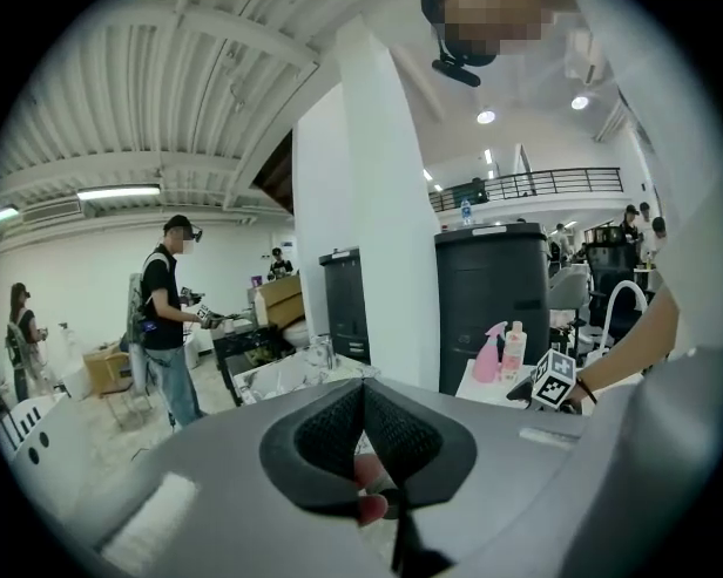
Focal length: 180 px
Q: From where this photo was taken, how far away is the spot at (268,233)?
A: 3.63 m
Q: From where this photo was taken, how far away is the spot at (508,342)?
A: 0.44 m
Q: From where this photo was taken, how far away is the spot at (423,147)?
A: 4.83 m
Q: From where this photo was taken, how far away is the spot at (471,296)?
A: 0.67 m
